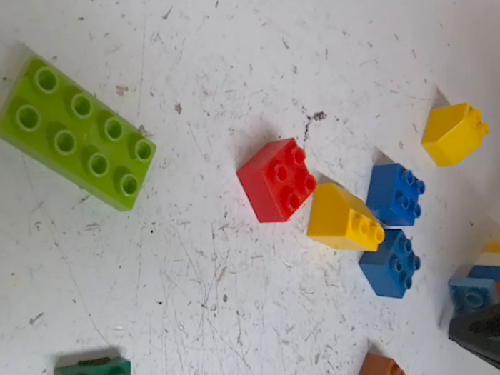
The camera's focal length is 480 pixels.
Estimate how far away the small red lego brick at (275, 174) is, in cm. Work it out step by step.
Actual size ≈ 3.6 cm
Edge pixels: (263, 148), (294, 213)
Size in the image = √((294 − 263)² + (213 − 148)²) = 72 px
Depth = focal length × actual size ÷ size in the image = 480 × 3.6 ÷ 72 = 24.0 cm
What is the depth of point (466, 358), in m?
0.41
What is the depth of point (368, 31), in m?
0.33
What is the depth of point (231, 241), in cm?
25.5
